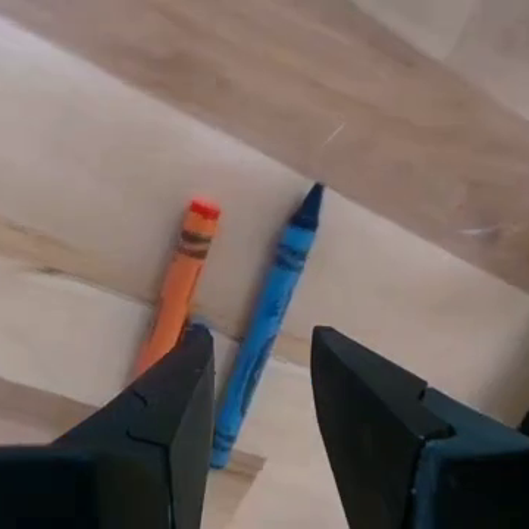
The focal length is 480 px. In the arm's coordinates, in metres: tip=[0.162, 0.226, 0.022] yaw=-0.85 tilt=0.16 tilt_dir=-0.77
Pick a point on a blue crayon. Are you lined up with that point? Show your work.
Blue crayon: pixel (263, 326)
Spot straight below the gripper: (243, 289)
Gap right in the picture ≈ 0.005 m
Gap up in the picture ≈ -0.010 m
Picture right, in the arm's axes = (cos(yaw), sin(yaw)) = (cos(-0.85), sin(-0.85)) = (0.660, -0.751)
Picture up, in the arm's axes = (-sin(yaw), cos(yaw)) = (0.751, 0.660)
Move = gap right × picture right + gap up × picture up = 0.005 × (0.660, -0.751) + (-0.010) × (0.751, 0.660) = (-0.004, -0.010) m
New position = tip + move = (0.162, 0.226) + (-0.004, -0.010) = (0.158, 0.216) m
Distance to move = √((-0.004)² + (-0.010)²) = 0.011 m
Lined up (within 0.02 m)? 0.011 < 0.02, so yes
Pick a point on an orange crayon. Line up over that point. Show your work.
Orange crayon: pixel (180, 287)
Spot straight below the gripper: (243, 289)
Gap right in the picture ≈ -0.019 m
Gap up in the picture ≈ 0.004 m
Picture right, in the arm's axes = (cos(yaw), sin(yaw)) = (cos(-0.85), sin(-0.85)) = (0.660, -0.751)
Picture up, in the arm's axes = (-sin(yaw), cos(yaw)) = (0.751, 0.660)
Move = gap right × picture right + gap up × picture up = -0.019 × (0.660, -0.751) + 0.004 × (0.751, 0.660) = (-0.010, 0.017) m
New position = tip + move = (0.162, 0.226) + (-0.010, 0.017) = (0.152, 0.243) m
Distance to move = √((-0.010)² + 0.017²) = 0.01972 m
Lined up before moving (within 0.02 m)? 0.01972 < 0.02, so yes
